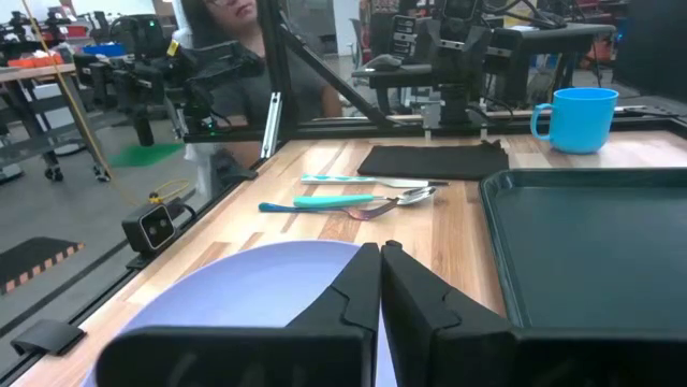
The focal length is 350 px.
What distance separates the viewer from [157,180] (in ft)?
10.21

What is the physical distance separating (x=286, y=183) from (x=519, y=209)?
0.35 meters

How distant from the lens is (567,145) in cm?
56.6

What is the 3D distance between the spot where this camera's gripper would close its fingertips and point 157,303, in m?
0.26

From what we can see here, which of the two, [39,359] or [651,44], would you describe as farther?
[651,44]

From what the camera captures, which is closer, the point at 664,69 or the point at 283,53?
the point at 283,53

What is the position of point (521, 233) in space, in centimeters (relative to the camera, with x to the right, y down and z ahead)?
(19.6, 4.2, 38.7)

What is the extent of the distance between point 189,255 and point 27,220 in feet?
10.38

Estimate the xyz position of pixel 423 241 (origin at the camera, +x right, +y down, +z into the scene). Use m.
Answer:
(0.089, 0.052, 0.396)

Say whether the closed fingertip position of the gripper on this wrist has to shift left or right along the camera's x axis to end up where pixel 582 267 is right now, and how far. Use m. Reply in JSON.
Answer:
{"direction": "right", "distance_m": 0.216}

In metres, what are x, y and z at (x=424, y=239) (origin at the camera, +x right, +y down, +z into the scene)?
(0.091, 0.050, 0.401)

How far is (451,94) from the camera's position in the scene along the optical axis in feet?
2.24

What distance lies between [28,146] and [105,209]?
1338 millimetres

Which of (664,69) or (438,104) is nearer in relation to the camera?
(438,104)

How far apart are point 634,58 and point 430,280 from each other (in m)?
5.39

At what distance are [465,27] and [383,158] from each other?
0.24 m

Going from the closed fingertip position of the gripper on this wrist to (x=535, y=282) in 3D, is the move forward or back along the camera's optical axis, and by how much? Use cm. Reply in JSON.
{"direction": "forward", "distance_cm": 20.9}

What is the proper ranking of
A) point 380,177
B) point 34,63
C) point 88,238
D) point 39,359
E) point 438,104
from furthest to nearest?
point 34,63, point 88,238, point 438,104, point 380,177, point 39,359

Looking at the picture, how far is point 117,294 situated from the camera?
0.36m

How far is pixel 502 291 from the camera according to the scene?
29.1cm

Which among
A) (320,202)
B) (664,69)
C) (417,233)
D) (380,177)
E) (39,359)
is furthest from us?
(664,69)

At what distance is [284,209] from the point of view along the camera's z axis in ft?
1.62

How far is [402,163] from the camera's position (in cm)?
58.9

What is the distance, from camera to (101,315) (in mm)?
337

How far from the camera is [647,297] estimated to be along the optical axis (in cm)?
28.9

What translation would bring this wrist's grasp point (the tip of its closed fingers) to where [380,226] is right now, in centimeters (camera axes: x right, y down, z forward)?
(3.4, 1.9, 32.5)

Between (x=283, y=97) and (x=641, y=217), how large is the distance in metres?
0.64
